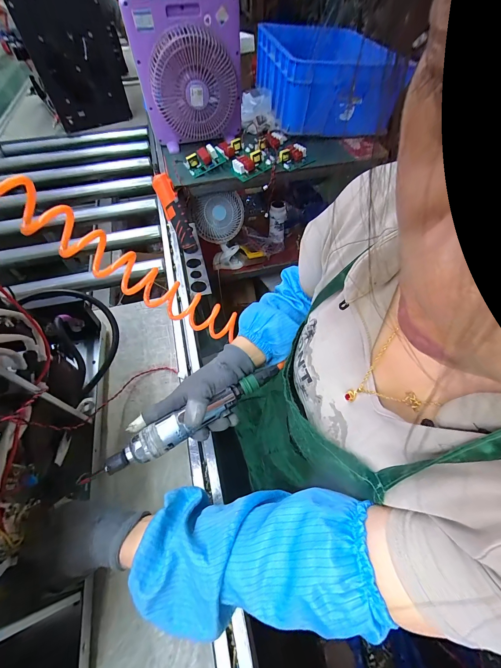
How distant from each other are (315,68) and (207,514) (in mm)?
1157

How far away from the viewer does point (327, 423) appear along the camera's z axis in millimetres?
270

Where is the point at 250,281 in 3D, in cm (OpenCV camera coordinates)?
(0.1, -25.1, 126.2)

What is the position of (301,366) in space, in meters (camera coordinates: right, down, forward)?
(0.058, 0.037, 0.302)

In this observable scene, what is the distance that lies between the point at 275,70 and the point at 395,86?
1.396 feet

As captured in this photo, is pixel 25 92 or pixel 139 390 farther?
pixel 25 92

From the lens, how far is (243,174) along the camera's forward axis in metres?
0.834

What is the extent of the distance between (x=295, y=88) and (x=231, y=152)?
279 mm

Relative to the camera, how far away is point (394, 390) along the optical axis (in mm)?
214

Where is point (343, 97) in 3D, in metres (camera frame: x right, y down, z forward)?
(0.309, -0.787, 0.886)

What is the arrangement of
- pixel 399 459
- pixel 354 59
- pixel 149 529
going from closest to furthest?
pixel 399 459, pixel 149 529, pixel 354 59

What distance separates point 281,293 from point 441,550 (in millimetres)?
328

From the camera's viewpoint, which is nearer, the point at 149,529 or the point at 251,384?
the point at 149,529

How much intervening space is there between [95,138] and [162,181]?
713mm

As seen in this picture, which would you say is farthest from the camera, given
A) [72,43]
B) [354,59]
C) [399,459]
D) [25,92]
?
[25,92]

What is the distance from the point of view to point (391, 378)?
0.711ft

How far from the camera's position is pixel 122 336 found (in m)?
0.550

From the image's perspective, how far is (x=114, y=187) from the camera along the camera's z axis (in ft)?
2.963

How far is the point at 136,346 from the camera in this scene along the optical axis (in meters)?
0.541

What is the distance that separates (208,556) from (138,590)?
72 millimetres

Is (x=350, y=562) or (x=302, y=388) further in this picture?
(x=302, y=388)

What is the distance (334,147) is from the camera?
0.898m

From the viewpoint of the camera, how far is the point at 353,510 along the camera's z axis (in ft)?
0.784
